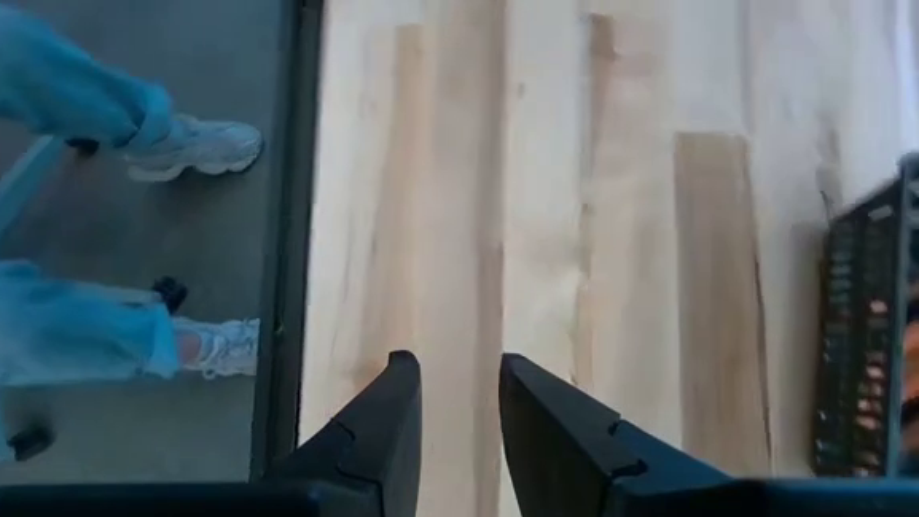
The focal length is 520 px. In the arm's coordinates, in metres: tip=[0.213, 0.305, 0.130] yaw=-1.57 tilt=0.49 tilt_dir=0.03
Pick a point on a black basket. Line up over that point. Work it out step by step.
Black basket: pixel (872, 269)
Where the gripper would land: (446, 364)
Error right in the picture ≈ 0.183 m
Error up in the picture ≈ 0.041 m
Picture right, in the arm's axes = (cos(yaw), sin(yaw)) = (cos(-1.57), sin(-1.57)) = (0.001, -1.000)
Picture up, in the arm's axes = (-sin(yaw), cos(yaw)) = (1.000, 0.001)
Move = error right · picture right + error up · picture up = 0.183 · (0.001, -1.000) + 0.041 · (1.000, 0.001) = (0.041, -0.183) m
New position = tip + move = (0.213, 0.305) + (0.041, -0.183) = (0.254, 0.122) m
Distance to move = √(0.041² + (-0.183)²) = 0.188 m
Already lined up (within 0.02 m)? 0.188 ≥ 0.02, so no
